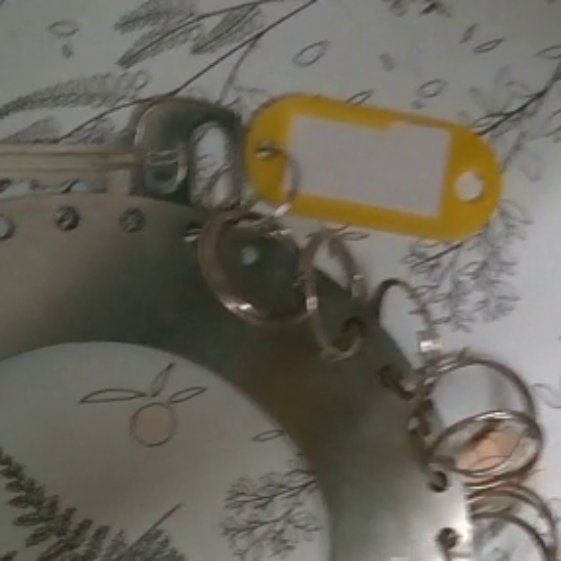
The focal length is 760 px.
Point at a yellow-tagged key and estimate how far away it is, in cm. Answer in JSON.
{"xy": [372, 169], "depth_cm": 14.4}
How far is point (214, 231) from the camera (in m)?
0.14
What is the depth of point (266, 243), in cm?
14.3
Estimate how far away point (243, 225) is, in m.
0.14
